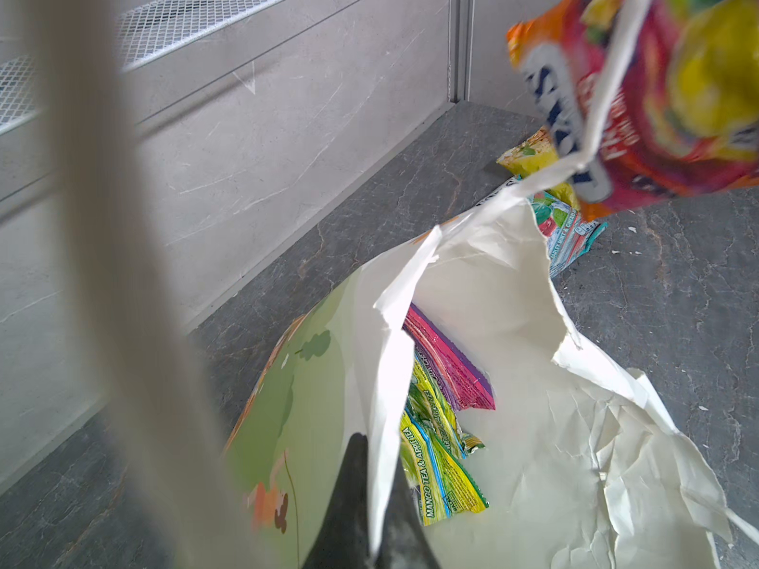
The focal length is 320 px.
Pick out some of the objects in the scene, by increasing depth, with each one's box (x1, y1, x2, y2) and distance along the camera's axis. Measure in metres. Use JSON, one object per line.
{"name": "yellow green candy packet", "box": [400, 406, 488, 526], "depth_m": 0.259}
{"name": "pink candy packet", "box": [404, 304, 495, 410], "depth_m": 0.262}

